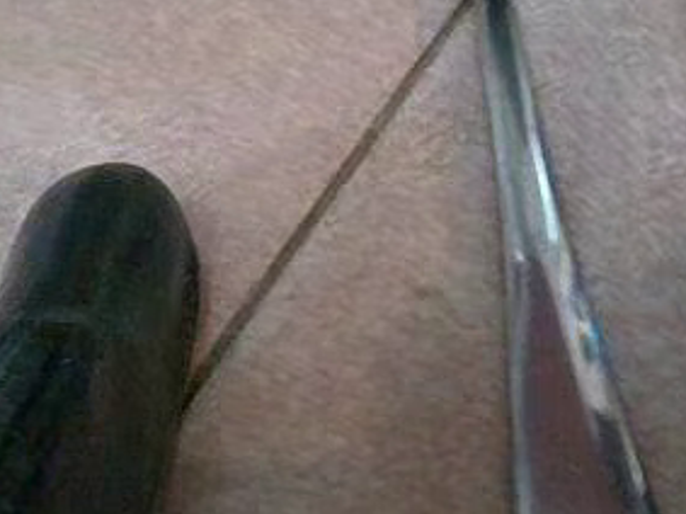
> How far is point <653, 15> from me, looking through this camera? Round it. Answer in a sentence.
The camera is 13 cm from point <653, 15>.
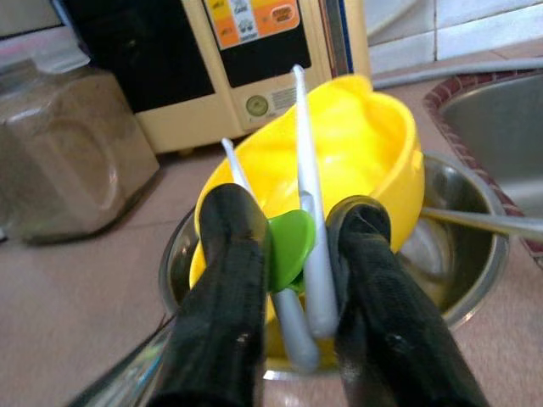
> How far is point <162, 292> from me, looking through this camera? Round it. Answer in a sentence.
The camera is 18 cm from point <162, 292>.
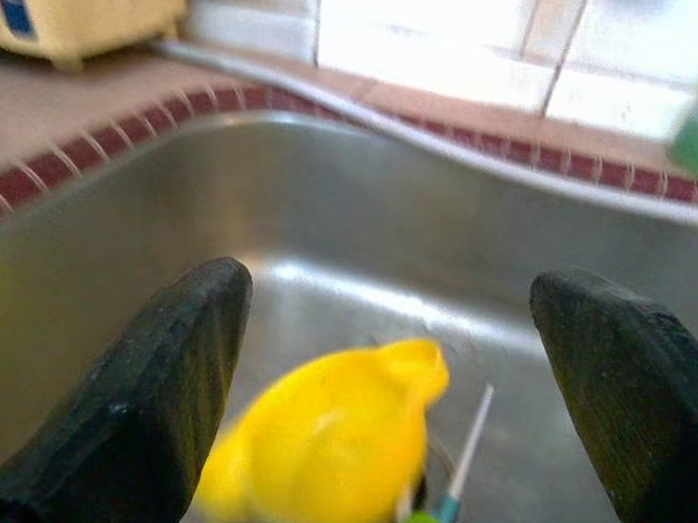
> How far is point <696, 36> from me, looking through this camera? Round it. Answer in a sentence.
The camera is 28 cm from point <696, 36>.
